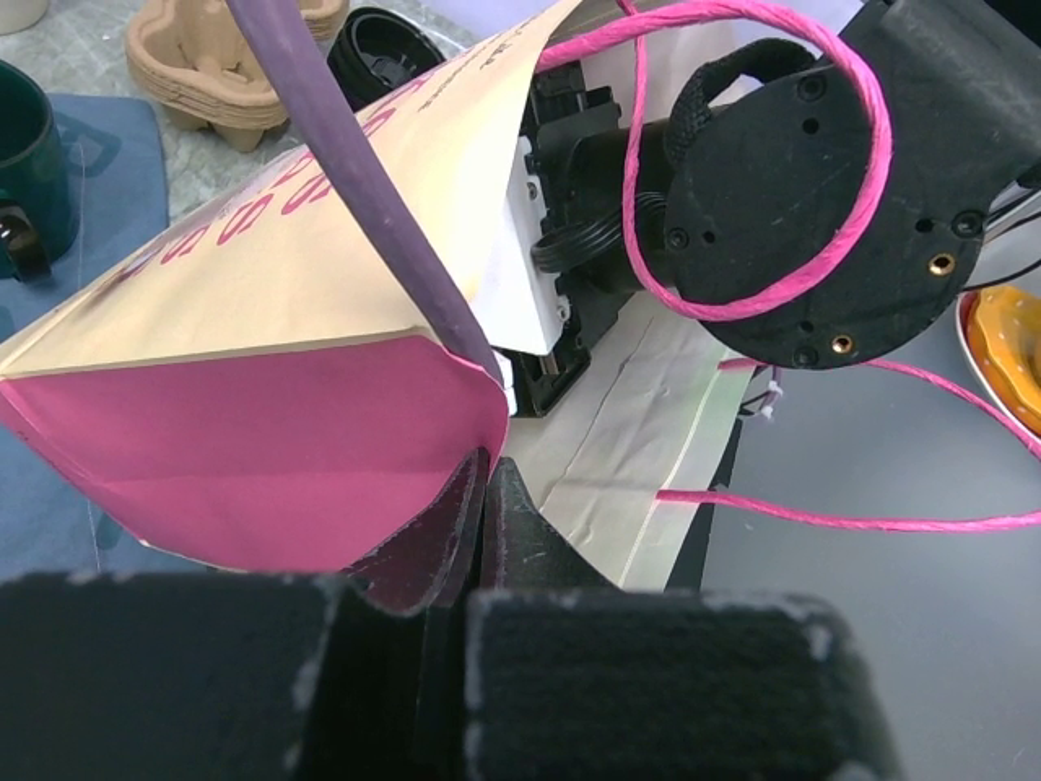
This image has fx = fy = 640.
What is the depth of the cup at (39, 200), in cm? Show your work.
True span ≈ 9.7 cm
Opposite edges: (39, 88), (39, 279)
Span in the image = 279 - 88 = 191 px
Depth = focal length × true span / span in the image = 640 × 9.7 / 191 = 32.5 cm
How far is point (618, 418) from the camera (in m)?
0.250
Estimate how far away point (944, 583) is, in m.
0.504
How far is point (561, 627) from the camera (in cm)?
3.2
